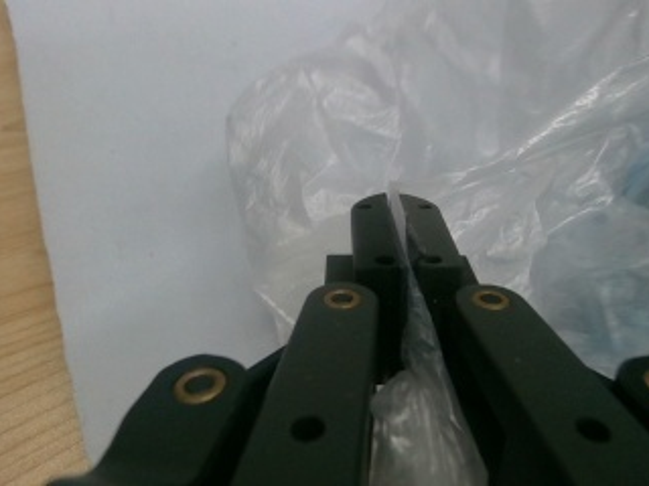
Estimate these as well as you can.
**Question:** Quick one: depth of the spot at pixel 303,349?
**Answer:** Close to 66 mm.

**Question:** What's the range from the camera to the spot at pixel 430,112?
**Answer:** Roughly 168 mm.

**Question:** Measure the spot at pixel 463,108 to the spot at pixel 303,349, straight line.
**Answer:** approx 136 mm

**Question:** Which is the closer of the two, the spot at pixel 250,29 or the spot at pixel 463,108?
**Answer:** The nearer one is the spot at pixel 463,108.

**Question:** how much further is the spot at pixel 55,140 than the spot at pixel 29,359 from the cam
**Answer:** by 22 mm

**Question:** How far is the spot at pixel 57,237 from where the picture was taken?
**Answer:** Roughly 147 mm from the viewpoint.

